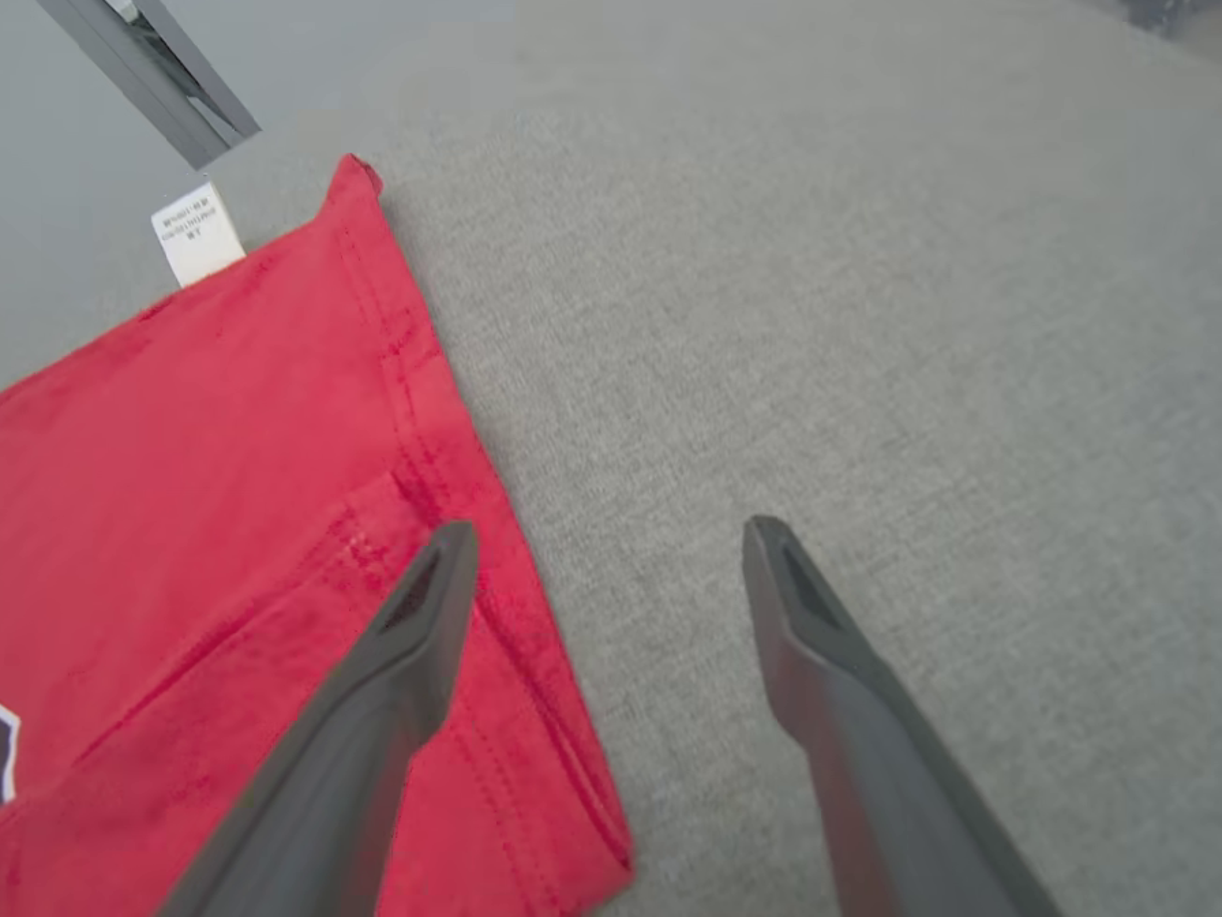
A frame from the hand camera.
(1) Can the hand, opened 1 cm, get around the label?
Solution: No
(2) How far off is the jersey from whoever took this picture in cm?
Solution: Approx. 19.3 cm
